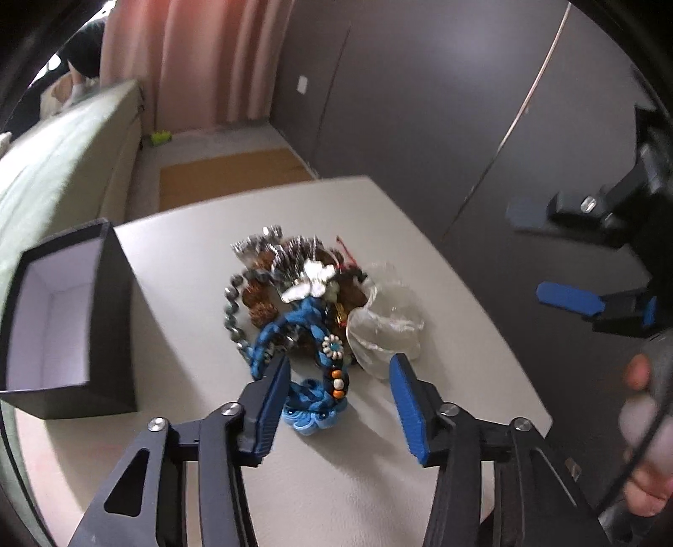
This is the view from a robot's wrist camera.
The white bench at (x=463, y=337) is it farther from camera than the spot at pixel (x=260, y=374)? Reply YES or NO.
=> YES
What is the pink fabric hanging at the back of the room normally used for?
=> Covering a window or doorway
How far into the scene is the spot at pixel (x=253, y=275), counting from the camera? Report lengths in centimetres. Reply in plain English.
=> 17.2 cm from the camera.
Which has the lower depth value, the spot at pixel (x=215, y=254) or the spot at pixel (x=362, y=247)? Reply in plain English.
=> The spot at pixel (x=215, y=254), by the look of it.
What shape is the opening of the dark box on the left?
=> Roughly rectangular
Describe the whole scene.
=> A pile of beaded and braided bracelets or similar jewellery sits on a pale tabletop, with an open dark box to the left. Gripper jaws with blue tips reach in from the bottom, and another gripper and part of a hand are at the right. Behind the table are a dark grey wall, a pink curtain and what looks like a bed.
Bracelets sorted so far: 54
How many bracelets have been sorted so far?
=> 54 bracelets
